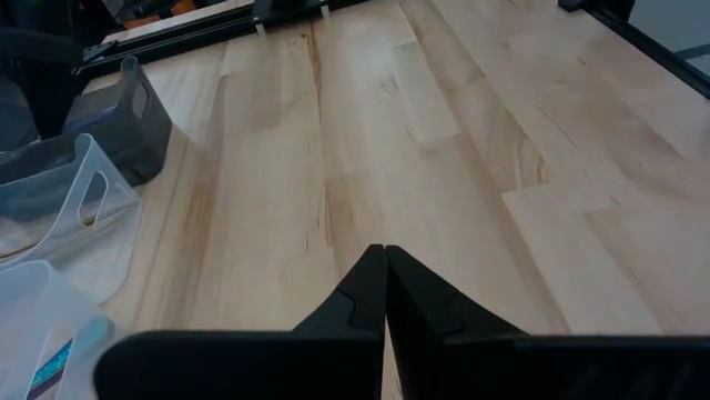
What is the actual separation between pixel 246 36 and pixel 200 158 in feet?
0.94

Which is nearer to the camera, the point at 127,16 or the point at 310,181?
the point at 310,181

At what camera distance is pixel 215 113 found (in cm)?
44.9

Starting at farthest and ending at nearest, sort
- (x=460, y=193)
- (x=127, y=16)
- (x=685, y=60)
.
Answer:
(x=127, y=16), (x=685, y=60), (x=460, y=193)

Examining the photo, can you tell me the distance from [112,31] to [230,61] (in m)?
2.55

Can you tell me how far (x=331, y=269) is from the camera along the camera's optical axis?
0.27 m

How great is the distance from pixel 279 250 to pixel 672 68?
398mm

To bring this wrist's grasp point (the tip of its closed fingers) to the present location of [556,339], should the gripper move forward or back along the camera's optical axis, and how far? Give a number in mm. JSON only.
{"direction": "back", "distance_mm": 74}

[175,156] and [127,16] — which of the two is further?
[127,16]

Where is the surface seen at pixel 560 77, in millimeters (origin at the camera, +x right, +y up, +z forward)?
(206, 128, 360)

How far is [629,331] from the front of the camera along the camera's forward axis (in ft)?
0.67

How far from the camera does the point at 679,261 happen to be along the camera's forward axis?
0.738ft

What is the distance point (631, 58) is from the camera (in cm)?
35.7

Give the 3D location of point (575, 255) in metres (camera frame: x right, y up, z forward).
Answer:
(0.147, -0.035, 0.241)

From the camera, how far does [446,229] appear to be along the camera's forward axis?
27.4cm

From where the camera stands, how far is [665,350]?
35 mm

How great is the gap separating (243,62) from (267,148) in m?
0.21

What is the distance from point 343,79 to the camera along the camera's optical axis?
1.443 feet

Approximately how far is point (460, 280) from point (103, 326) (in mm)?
255

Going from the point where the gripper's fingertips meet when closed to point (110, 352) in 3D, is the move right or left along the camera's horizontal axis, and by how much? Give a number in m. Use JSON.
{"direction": "left", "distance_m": 0.033}

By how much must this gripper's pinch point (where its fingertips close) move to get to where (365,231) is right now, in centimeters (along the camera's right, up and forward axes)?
(-0.4, -0.3, 17.9)

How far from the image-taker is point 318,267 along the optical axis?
275 mm

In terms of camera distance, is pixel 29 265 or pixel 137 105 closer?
pixel 29 265

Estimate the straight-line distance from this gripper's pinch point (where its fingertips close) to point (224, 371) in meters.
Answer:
0.08

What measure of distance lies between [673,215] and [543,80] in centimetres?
17.9

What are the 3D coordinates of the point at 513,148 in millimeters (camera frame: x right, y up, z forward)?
(136, 48, 313)

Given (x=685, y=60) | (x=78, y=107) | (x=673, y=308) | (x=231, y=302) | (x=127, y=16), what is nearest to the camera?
(x=673, y=308)
